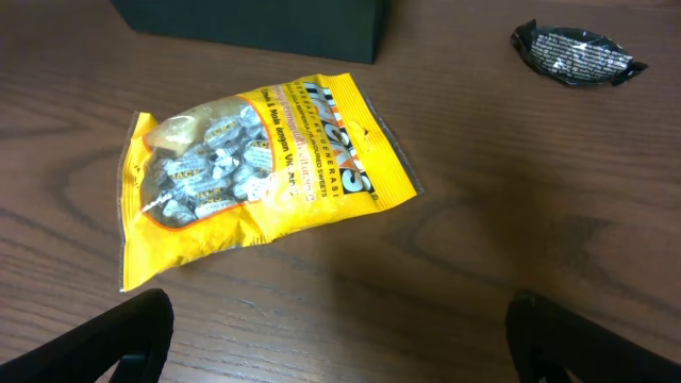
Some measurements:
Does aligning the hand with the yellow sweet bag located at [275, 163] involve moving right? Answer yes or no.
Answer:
No.
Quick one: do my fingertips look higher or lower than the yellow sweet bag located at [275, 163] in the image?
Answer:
The fingertips are lower in the image.
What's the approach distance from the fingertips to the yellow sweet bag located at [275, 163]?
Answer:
Still 105 mm.
